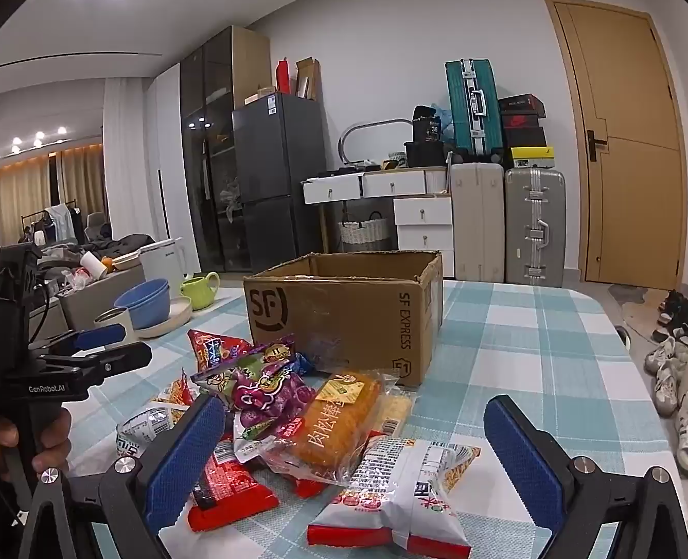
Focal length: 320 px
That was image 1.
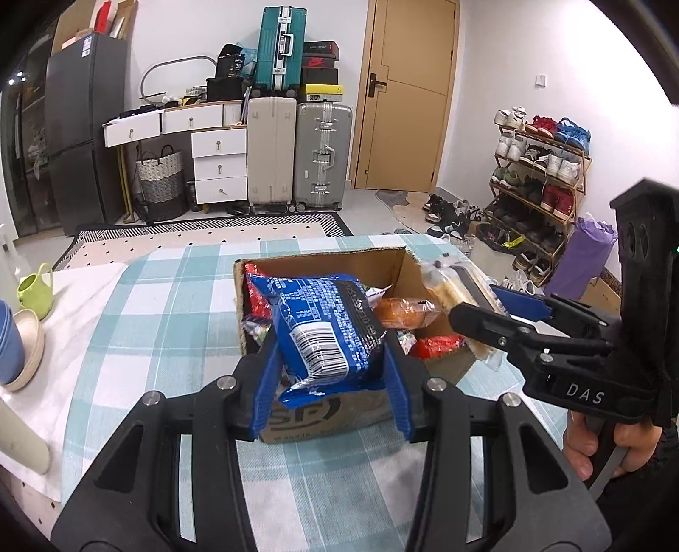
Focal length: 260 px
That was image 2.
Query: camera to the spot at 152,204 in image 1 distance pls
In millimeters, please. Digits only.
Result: 3883
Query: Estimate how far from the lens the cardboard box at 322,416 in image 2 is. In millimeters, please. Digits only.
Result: 227
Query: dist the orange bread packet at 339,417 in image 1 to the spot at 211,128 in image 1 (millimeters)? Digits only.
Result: 3971
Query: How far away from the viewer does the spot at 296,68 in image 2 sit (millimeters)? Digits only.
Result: 1453
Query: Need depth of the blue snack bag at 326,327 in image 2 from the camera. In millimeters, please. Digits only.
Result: 116
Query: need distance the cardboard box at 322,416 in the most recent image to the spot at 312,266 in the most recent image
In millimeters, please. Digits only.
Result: 212
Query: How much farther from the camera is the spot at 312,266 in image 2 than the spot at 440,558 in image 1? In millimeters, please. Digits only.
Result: 265
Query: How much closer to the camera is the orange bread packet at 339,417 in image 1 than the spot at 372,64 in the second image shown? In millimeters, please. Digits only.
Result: 1660
